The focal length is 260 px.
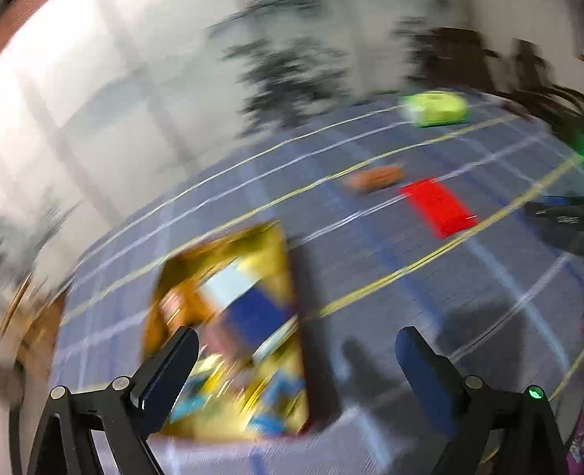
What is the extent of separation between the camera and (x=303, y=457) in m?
0.157

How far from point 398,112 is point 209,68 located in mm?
761

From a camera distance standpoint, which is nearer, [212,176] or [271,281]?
[271,281]

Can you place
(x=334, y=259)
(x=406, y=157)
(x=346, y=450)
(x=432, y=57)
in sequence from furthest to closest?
(x=432, y=57), (x=406, y=157), (x=334, y=259), (x=346, y=450)

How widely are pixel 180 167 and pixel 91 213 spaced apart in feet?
1.818

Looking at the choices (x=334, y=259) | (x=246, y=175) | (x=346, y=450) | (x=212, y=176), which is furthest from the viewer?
(x=212, y=176)

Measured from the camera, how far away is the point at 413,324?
212mm

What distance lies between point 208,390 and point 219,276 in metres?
0.129

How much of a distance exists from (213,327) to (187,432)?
0.125 meters

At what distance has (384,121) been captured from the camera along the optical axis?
0.524 meters

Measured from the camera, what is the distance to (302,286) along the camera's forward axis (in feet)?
0.933

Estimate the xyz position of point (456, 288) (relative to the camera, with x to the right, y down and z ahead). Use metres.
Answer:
(0.169, 0.049, 0.220)

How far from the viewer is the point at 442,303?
0.704ft

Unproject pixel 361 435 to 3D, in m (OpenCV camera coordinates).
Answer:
(0.057, 0.161, 0.158)

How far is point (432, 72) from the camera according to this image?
1.066 m

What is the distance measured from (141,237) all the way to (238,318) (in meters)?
0.390

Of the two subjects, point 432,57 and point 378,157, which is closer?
point 378,157

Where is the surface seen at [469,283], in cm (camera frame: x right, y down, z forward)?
(18.4, 4.4, 21.7)

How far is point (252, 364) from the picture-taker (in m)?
0.216

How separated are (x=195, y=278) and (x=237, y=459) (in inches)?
9.45

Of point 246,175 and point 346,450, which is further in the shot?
point 246,175

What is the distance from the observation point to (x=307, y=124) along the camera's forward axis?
2.045ft

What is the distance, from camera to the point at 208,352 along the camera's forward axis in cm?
23.5
